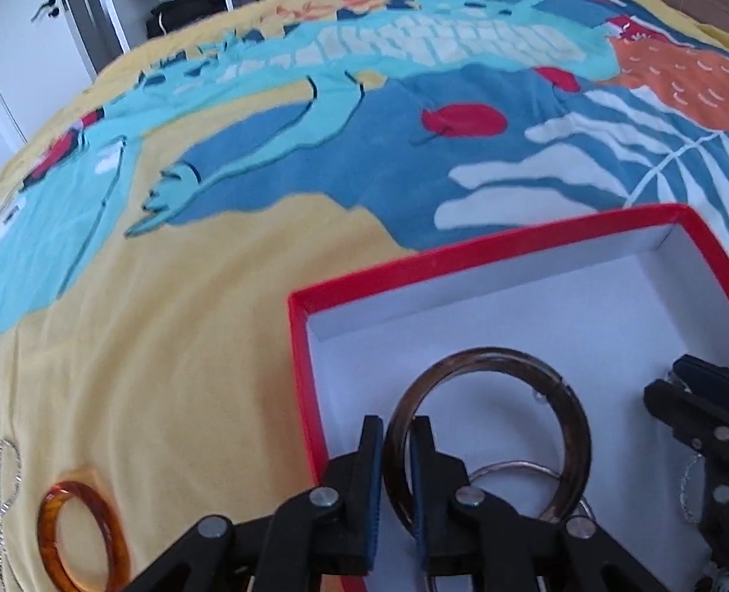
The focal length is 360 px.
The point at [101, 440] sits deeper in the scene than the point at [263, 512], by 0.9in.
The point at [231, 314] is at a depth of 6.5in.
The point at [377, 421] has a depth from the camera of 4.3in.
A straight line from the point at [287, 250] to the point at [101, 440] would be 5.7in long.
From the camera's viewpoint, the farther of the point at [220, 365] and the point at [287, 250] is the point at [287, 250].
